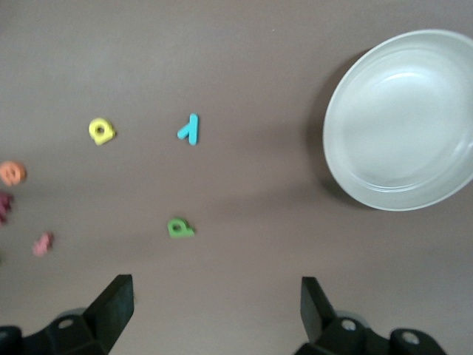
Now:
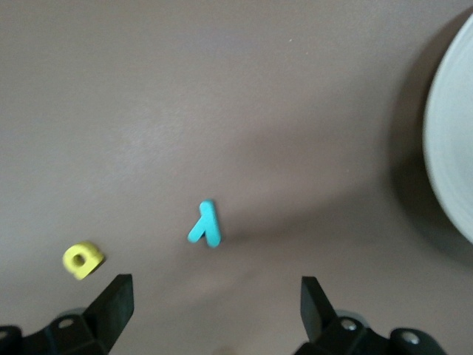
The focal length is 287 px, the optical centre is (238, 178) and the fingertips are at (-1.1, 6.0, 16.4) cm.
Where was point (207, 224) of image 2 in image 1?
[191, 129]
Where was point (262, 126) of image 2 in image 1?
[241, 78]
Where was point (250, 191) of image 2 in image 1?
[222, 116]
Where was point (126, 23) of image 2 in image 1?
out of view
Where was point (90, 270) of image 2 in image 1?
[105, 140]
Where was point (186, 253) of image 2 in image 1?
[173, 144]
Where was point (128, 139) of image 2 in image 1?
[153, 60]
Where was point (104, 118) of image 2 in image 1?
[141, 40]
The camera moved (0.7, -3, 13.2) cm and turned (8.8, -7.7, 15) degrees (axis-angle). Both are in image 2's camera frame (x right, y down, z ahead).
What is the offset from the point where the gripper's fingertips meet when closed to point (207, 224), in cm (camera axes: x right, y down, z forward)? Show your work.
In image 1: (191, 129)
Lens distortion: small
With the camera's turn undone = (191, 129) rotated by (-8.8, 7.7, -15) degrees = (225, 182)
Shift in y = 182 - 224 = -42 px
Pixels from centre = 182 - 178 = 4 px
Depth = (focal length * move down - pixels from centre * move ahead) / shift = (287 * (-3) - 4 * 13.2) / (-42) = (-861 - 52.8) / (-42) = -913.8 / (-42) = 21.8 cm
Right of the camera = (x - centre x) * depth / focal length = (207 - 238) * 21.8 / 287 = -2.4 cm
Down from the camera = (y - centre y) * depth / focal length = (224 - 178) * 21.8 / 287 = 3.5 cm
From the fingertips = (right, down, depth) - fingertips = (-2.4, 3.5, 21.8) - (-1.1, 6.0, 16.4) = (-1.3, -2.5, 5.4) cm
Between the fingers? no
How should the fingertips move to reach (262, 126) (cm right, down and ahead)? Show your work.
In image 1: (241, 78)
Lens distortion: small
With the camera's turn undone = (241, 78) rotated by (-8.8, 7.7, -15) degrees = (259, 122)
Shift in y = 122 - 126 = -4 px, too small to triangulate
Depth ~ 20.5 cm
Right of the camera = (x - centre x) * depth / focal length = (262 - 238) * 20.5 / 287 = 1.7 cm
Down from the camera = (y - centre y) * depth / focal length = (126 - 178) * 20.5 / 287 = -3.7 cm
From the fingertips = (right, down, depth) - fingertips = (1.7, -3.7, 20.5) - (-1.1, 6.0, 16.4) = (2.8, -9.7, 4.1) cm
Between the fingers? no
